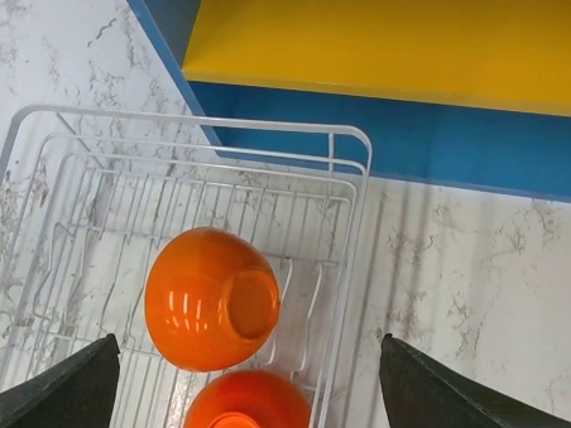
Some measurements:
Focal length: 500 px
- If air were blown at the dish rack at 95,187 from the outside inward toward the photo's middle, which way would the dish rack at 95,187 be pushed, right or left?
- right
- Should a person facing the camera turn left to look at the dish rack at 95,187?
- no
